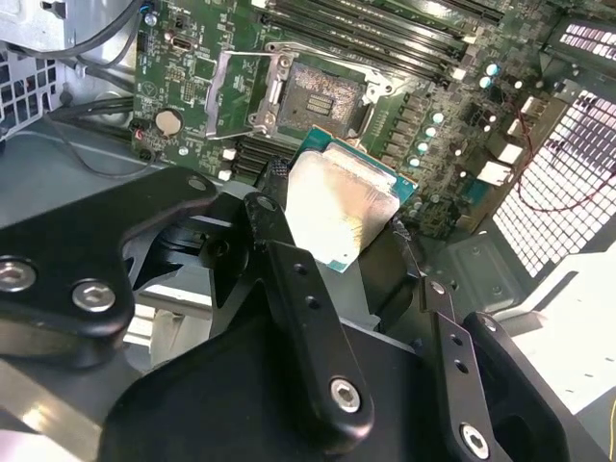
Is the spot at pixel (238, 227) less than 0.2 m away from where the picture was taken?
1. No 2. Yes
2
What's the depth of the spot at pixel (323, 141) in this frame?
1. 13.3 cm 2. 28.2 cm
1
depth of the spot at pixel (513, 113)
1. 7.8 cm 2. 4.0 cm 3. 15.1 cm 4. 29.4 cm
4
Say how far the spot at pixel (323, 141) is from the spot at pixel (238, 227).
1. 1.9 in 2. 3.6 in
1
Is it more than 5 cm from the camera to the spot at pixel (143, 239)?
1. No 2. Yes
2
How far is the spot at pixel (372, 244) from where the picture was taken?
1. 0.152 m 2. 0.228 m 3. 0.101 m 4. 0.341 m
1
